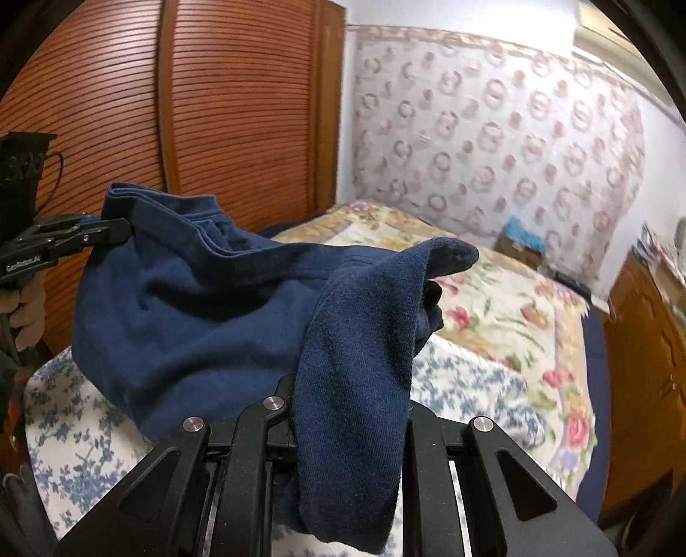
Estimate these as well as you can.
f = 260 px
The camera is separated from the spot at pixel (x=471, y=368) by 22.8 in.
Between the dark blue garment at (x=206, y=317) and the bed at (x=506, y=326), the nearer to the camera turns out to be the dark blue garment.
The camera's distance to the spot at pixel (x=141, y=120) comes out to 20.9 in.
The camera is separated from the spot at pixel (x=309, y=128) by 42.7 in.
